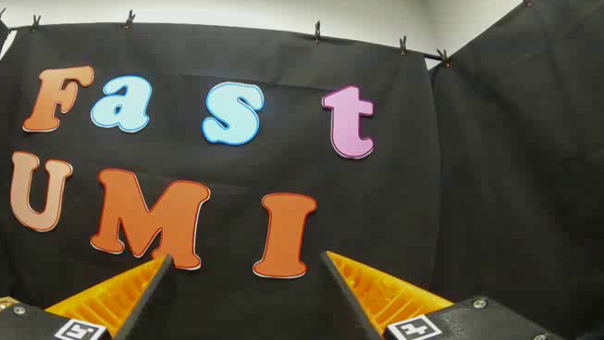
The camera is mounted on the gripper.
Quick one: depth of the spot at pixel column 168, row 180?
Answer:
Approximately 738 millimetres
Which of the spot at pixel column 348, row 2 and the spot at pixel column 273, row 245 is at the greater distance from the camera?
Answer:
The spot at pixel column 348, row 2
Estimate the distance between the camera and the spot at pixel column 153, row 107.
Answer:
Approximately 760 millimetres
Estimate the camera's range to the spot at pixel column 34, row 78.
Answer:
Approximately 674 millimetres
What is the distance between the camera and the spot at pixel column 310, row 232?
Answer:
Approximately 824 millimetres
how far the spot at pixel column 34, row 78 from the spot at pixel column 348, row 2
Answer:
Approximately 1776 millimetres
